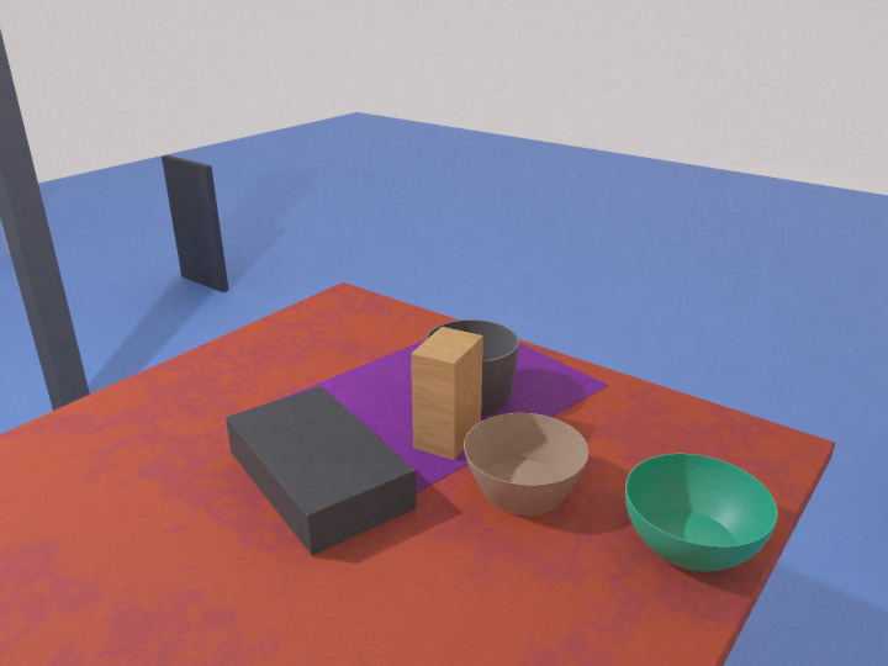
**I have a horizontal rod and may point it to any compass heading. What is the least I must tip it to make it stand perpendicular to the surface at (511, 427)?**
18°

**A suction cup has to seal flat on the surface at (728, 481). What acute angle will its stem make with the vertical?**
73°

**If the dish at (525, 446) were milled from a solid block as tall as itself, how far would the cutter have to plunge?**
2.2in

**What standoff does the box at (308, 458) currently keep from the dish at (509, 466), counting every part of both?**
2.5in

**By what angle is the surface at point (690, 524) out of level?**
0°

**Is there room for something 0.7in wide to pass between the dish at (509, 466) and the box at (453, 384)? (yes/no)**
yes

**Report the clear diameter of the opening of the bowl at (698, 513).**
6.1in

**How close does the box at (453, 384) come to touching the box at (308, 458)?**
2.5in

